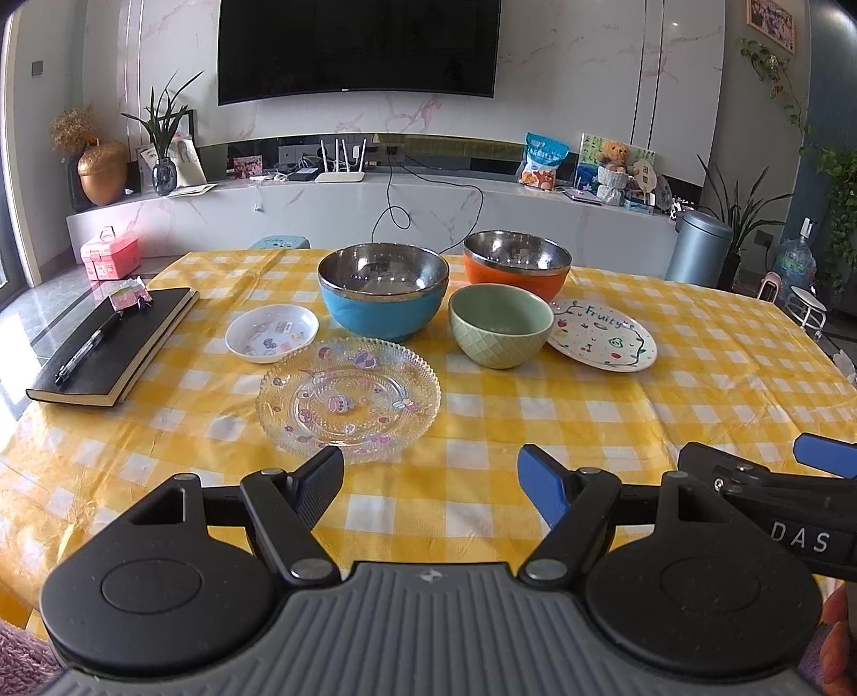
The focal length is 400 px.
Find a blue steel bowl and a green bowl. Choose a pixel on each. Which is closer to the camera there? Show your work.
Blue steel bowl: at (379, 300), depth ≈ 33.3 cm
Green bowl: at (492, 315), depth ≈ 40.1 cm
Compare the depths: 33.3 < 40.1
Closer: blue steel bowl
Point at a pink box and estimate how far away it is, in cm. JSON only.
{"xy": [108, 257], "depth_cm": 133.3}
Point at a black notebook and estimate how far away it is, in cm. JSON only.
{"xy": [99, 380], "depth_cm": 28.0}
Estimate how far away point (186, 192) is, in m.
1.456
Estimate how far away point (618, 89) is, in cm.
136.5
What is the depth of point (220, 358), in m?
0.358
